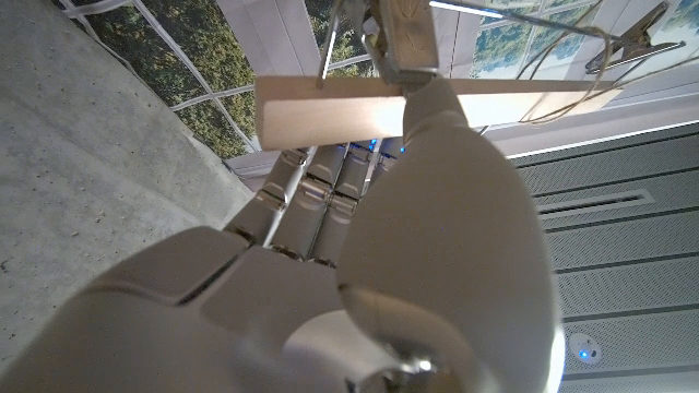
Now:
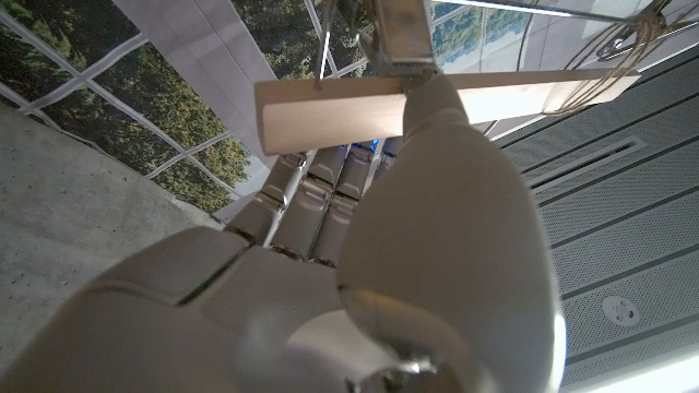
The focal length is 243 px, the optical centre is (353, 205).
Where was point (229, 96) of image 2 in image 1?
[267, 50]
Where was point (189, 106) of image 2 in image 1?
[226, 49]
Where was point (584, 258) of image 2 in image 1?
[565, 292]
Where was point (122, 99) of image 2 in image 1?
[164, 26]
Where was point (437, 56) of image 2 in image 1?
[476, 62]
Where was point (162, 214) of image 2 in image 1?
[177, 148]
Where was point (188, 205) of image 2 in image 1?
[203, 146]
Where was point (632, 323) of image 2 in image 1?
[593, 362]
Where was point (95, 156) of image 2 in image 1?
[125, 75]
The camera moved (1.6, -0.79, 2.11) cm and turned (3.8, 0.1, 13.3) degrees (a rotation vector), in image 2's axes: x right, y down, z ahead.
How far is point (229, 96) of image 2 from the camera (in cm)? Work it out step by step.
Same point in image 1: (267, 50)
Lens distortion: small, but non-square pixels can throw off triangulation
Depth: about 50.7 cm
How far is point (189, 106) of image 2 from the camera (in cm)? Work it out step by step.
Same point in image 1: (226, 49)
Lens distortion: small, but non-square pixels can throw off triangulation
Depth: about 50.2 cm
